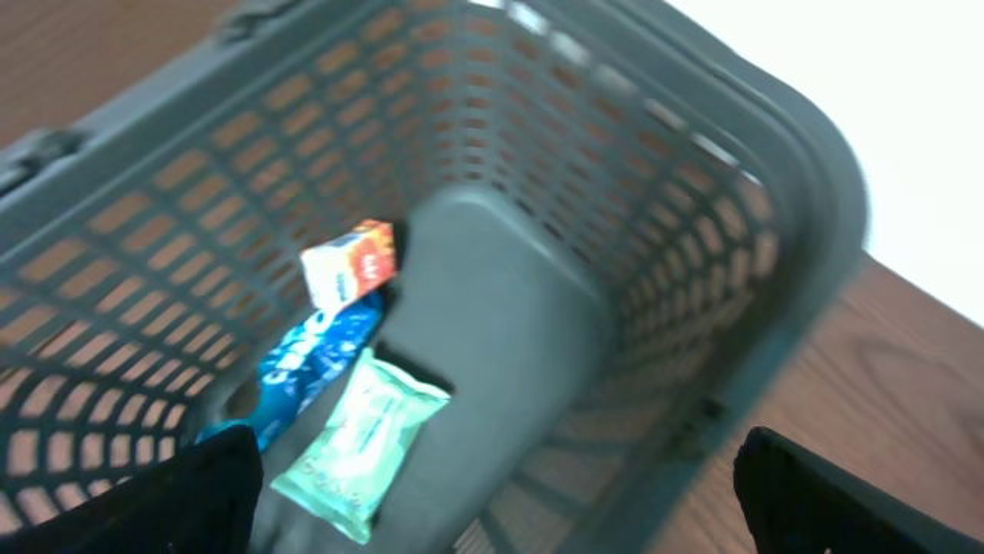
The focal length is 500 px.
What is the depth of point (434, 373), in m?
0.433
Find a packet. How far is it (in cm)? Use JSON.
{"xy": [335, 482], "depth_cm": 37.3}
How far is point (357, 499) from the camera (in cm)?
36.9
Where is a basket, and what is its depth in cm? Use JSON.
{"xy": [617, 183], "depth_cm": 35.7}
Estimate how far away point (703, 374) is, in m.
0.216
